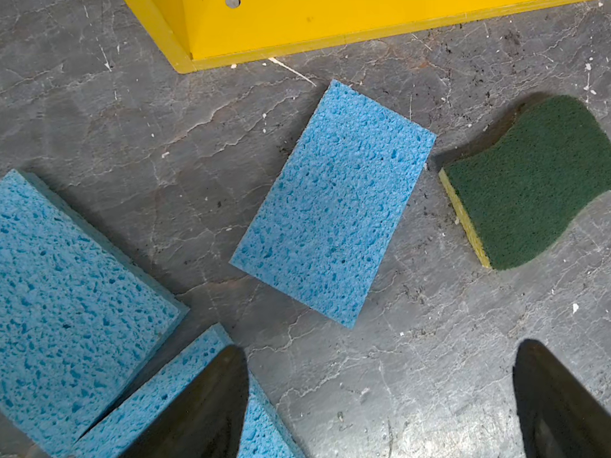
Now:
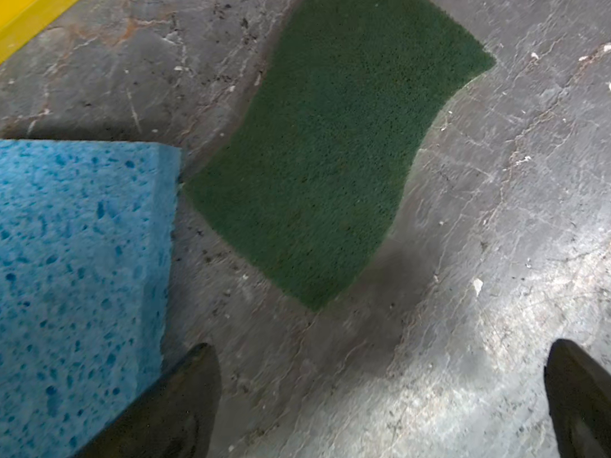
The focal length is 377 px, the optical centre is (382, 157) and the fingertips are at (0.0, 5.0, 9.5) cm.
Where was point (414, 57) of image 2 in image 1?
[593, 162]
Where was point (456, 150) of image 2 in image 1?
[583, 224]
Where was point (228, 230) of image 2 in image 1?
[471, 200]
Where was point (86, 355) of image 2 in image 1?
[358, 230]
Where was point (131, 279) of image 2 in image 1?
[399, 201]
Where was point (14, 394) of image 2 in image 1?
[309, 232]
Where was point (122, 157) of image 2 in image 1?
[415, 132]
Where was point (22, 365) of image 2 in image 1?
[319, 217]
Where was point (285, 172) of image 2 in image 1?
[511, 185]
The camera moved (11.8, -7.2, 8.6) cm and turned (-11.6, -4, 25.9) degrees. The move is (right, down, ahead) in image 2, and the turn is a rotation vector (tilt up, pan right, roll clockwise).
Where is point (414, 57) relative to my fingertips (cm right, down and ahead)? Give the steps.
Match in image 1: (593, 162)
Lens distortion: small
Without the rotation = (593, 162) rotated by (11.6, 4, -25.9) degrees = (600, -22)
Disparity in x = 600 − 414 = 186 px
Pixels from centre = 600 − 382 = 218 px
Depth = (focal length × move right − pixels from centre × move ahead) ÷ disparity = (377 × 11.8 − 218 × 8.6) ÷ 186 = (4448.6 − 1874.8) ÷ 186 = 2573.8 ÷ 186 = 13.8 cm
Right of the camera ≈ 1.2 cm
Down from the camera ≈ -3.4 cm
Offset = (right, down, depth) − fingertips = (1.2, -3.4, 13.8) − (0.0, 5.0, 9.5) = (1.2, -8.4, 4.3) cm
Would the fingertips close on that exact spot? no
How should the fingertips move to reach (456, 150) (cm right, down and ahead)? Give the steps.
Match in image 1: (583, 224)
Lens distortion: small
Without the rotation = (583, 224) rotated by (11.6, 4, -25.9) degrees = (612, 46)
Disparity in x = 612 − 456 = 156 px
Pixels from centre = 612 − 382 = 230 px
Depth = (focal length × move right − pixels from centre × move ahead) ÷ disparity = (377 × 11.8 − 230 × 8.6) ÷ 156 = (4448.6 − 1978) ÷ 156 = 2470.6 ÷ 156 = 15.8 cm
Right of the camera = (x − centre x) × depth ÷ focal length = (456 − 382) × 15.8 ÷ 377 = 3.1 cm
Down from the camera = (y − centre y) × depth ÷ focal length = (150 − 157) × 15.8 ÷ 377 = -0.3 cm
Offset = (right, down, depth) − fingertips = (3.1, -0.3, 15.8) − (0.0, 5.0, 9.5) = (3.1, -5.3, 6.3) cm
Would the fingertips close on that exact spot? no
